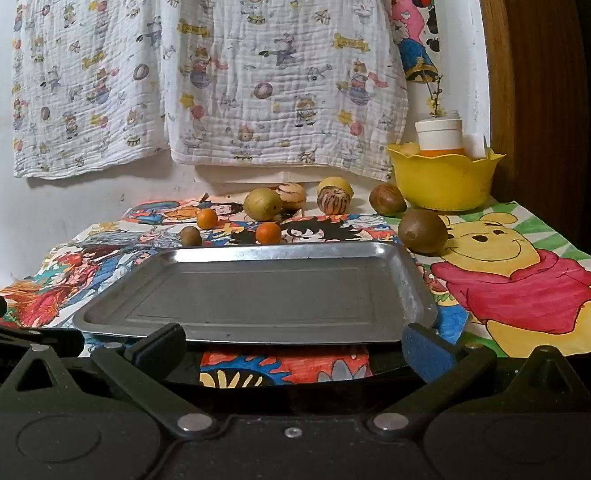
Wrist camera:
Prompt: Hey, which is nearer the camera, point column 466, row 161 or point column 388, row 222?
Response: Point column 466, row 161 is in front.

Prompt: Which has the larger depth value, point column 345, row 99 or point column 116, row 175?
Response: Looks like point column 116, row 175.

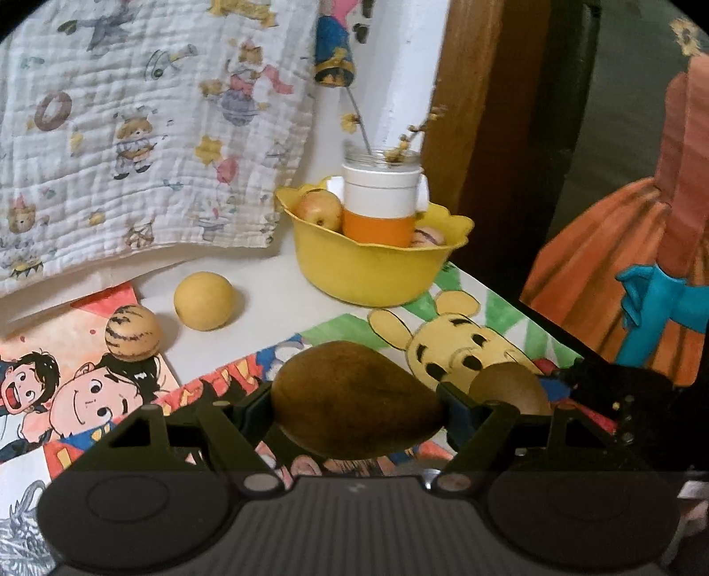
Prompt: Hey, which is nearer the camera, point column 407, row 383 or point column 105, row 258?
Response: Point column 407, row 383 is in front.

Prompt: Which has the larger depth value, point column 466, row 201 or point column 143, row 221?
Response: Looks like point column 466, row 201.

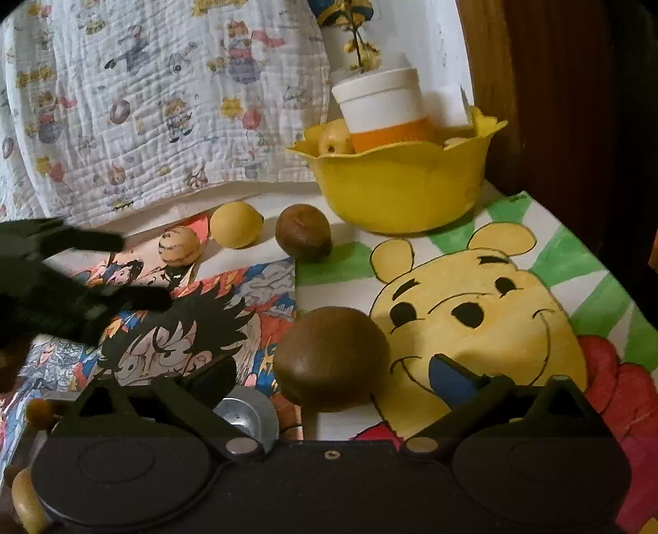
Prompt: Hey, which is nearer the camera, point column 204, row 49 or point column 147, row 444?
Response: Point column 147, row 444 is in front.

Prompt: Which has the larger depth value, point column 350, row 252 or point column 395, row 418?
Response: Looks like point column 350, row 252.

